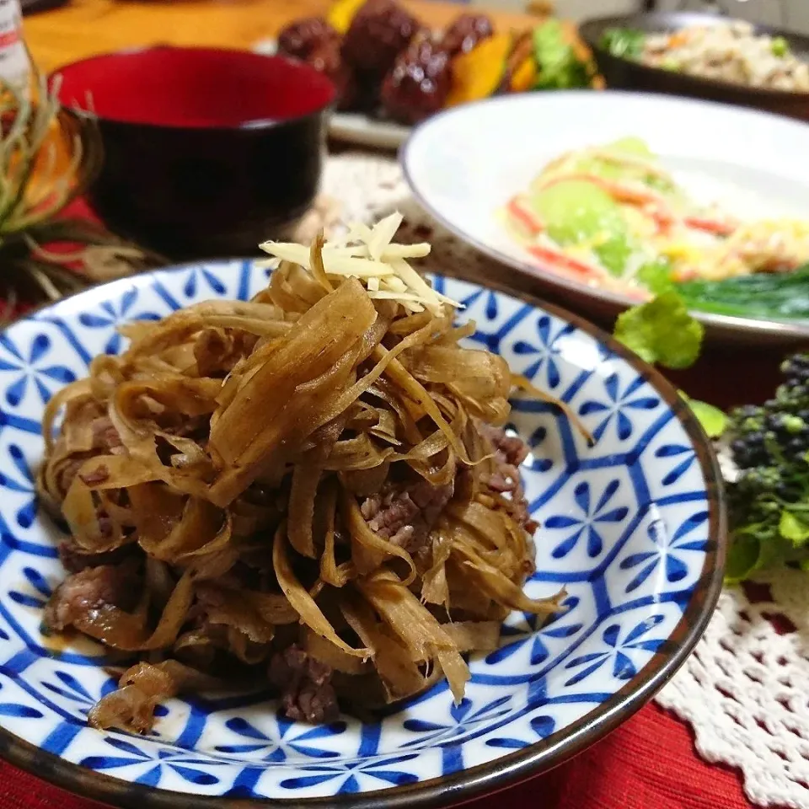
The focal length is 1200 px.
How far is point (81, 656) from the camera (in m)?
0.333
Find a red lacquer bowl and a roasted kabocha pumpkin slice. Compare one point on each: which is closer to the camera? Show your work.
Red lacquer bowl: at (203, 145), depth ≈ 42.0 cm
Roasted kabocha pumpkin slice: at (480, 70), depth ≈ 62.4 cm
Comparison: 42.0 < 62.4
Closer to the camera: red lacquer bowl
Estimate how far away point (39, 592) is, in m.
0.345
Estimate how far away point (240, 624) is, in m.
0.330
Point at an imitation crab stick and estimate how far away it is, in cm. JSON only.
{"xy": [564, 263], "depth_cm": 50.6}
